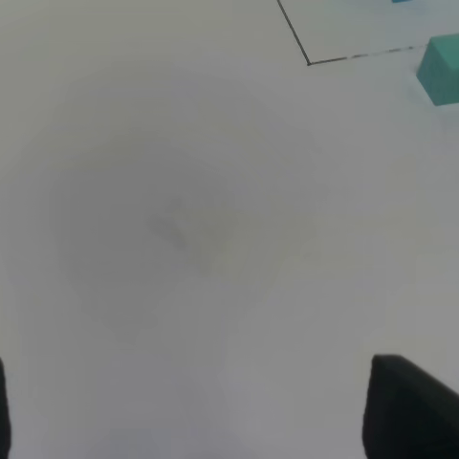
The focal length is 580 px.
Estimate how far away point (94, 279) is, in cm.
40.2
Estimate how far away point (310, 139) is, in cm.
46.7
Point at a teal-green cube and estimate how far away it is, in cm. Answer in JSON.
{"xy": [450, 67], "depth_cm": 46.1}
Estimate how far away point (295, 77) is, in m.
0.508
